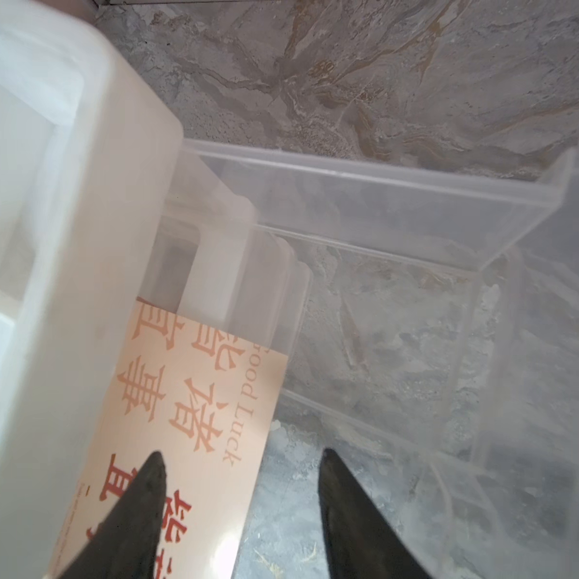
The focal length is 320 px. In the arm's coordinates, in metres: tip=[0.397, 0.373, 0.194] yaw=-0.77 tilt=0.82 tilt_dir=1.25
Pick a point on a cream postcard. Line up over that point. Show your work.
Cream postcard: pixel (201, 401)
Where the gripper would land: (343, 412)
Gap right in the picture ~ -0.038 m
Gap up in the picture ~ 0.015 m
Picture right, in the arm's axes = (cos(yaw), sin(yaw)) = (cos(-0.77), sin(-0.77)) = (0.718, -0.696)
Picture up, in the arm's axes = (-sin(yaw), cos(yaw)) = (0.696, 0.718)
Move = gap right * picture right + gap up * picture up = -0.038 * (0.718, -0.696) + 0.015 * (0.696, 0.718) = (-0.017, 0.037) m
Target = tip + move = (0.397, 0.373) + (-0.017, 0.037) = (0.380, 0.410) m
Distance to move = sqrt((-0.017)**2 + 0.037**2) = 0.041 m
Lined up to begin with (within 0.02 m)? 0.041 >= 0.02, so no
